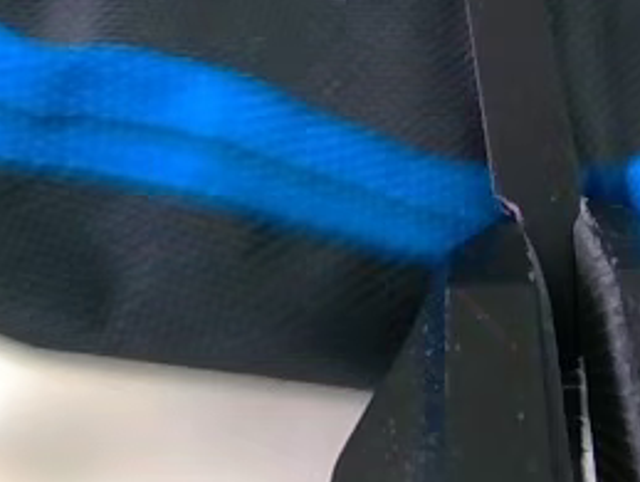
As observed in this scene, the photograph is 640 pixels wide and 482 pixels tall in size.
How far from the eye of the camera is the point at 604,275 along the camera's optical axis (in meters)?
0.079

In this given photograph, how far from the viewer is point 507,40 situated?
10.3 cm

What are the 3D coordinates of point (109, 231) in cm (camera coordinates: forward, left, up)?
(10.6, 2.2, 0.1)

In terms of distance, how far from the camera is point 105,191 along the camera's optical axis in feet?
0.346

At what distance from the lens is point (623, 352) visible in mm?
68

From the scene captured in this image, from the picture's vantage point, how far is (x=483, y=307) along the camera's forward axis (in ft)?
0.240

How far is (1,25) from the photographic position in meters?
0.111

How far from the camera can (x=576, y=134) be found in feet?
0.331

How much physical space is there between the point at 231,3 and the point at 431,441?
0.065 m

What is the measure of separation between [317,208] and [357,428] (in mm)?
37

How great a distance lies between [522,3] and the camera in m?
0.105

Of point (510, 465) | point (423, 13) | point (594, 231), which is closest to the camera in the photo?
point (510, 465)

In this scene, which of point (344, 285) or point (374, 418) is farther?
point (344, 285)

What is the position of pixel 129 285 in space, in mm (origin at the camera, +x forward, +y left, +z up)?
(106, 20, -4)

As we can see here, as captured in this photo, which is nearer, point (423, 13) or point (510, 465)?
point (510, 465)

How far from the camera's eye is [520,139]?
0.098 meters

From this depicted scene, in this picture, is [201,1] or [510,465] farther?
[201,1]

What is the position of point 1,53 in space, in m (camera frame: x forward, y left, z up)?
(0.106, 0.033, 0.020)

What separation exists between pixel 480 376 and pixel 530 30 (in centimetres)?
5.0

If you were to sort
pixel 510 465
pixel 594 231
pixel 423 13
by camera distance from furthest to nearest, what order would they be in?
1. pixel 423 13
2. pixel 594 231
3. pixel 510 465

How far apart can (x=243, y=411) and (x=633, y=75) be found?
0.189 ft

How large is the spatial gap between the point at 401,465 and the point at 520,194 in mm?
39

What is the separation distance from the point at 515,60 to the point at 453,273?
3.2 cm
